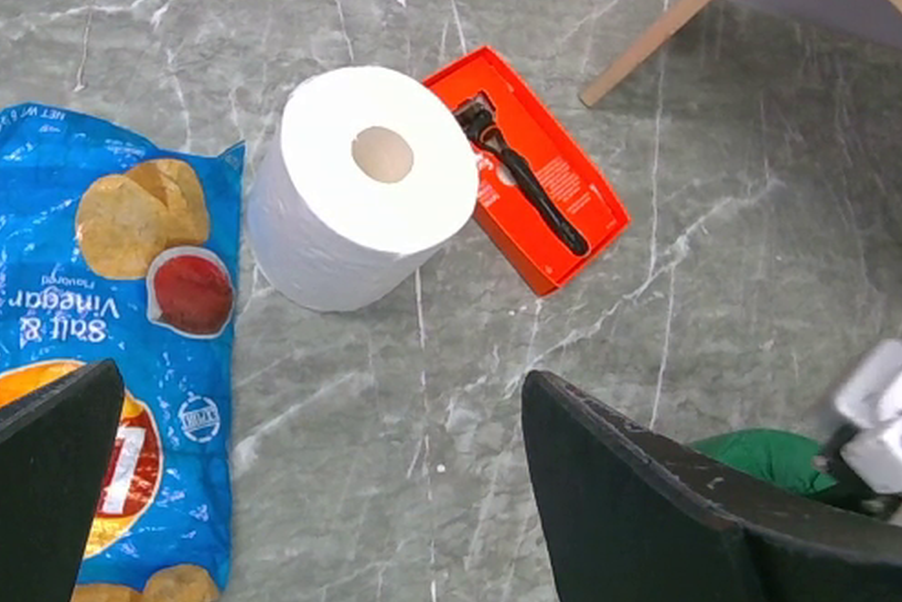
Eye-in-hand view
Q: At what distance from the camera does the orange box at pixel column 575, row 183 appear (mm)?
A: roughly 530 millimetres
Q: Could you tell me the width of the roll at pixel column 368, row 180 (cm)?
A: roughly 14.1 centimetres
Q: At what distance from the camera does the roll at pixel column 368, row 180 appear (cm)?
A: roughly 36.7 centimetres
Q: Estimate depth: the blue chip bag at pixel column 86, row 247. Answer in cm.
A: roughly 37.3 centimetres
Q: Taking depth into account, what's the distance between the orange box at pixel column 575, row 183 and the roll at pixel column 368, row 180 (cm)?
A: roughly 22.8 centimetres
